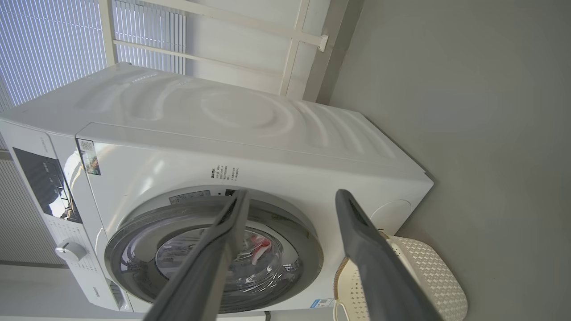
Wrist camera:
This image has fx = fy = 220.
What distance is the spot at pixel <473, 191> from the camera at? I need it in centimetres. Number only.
41.9
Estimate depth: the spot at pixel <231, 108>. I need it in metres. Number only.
0.546
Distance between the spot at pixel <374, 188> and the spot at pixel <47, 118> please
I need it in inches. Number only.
23.5
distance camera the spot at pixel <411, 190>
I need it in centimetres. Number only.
48.7
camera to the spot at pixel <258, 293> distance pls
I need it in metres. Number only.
0.603
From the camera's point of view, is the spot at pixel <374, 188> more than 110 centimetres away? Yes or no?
no
